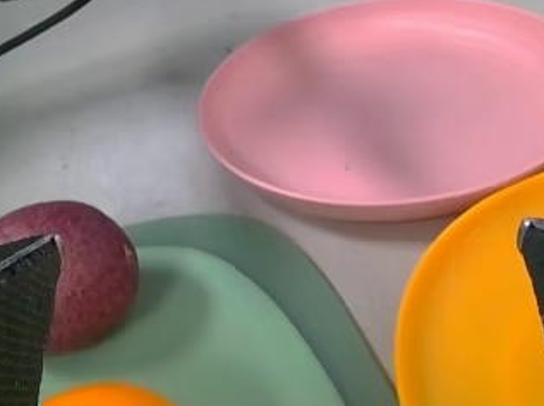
> Need the farther of the surface at 43,95 and the surface at 84,257 from the camera.
(1) the surface at 84,257
(2) the surface at 43,95
2
> Is the surface at 198,69 at a shallower depth than the surface at 350,285?
(1) No
(2) Yes
1
> How far is the surface at 455,172 from me, looking through this camera?
(1) 7.8 inches
(2) 12.4 inches
2
> In this image, is the surface at 199,194 over 10 inches away from the camera?
(1) No
(2) Yes
2
> What depth would a depth sensor at the camera report for the surface at 122,187?
(1) 25.8 inches
(2) 13.9 inches
2
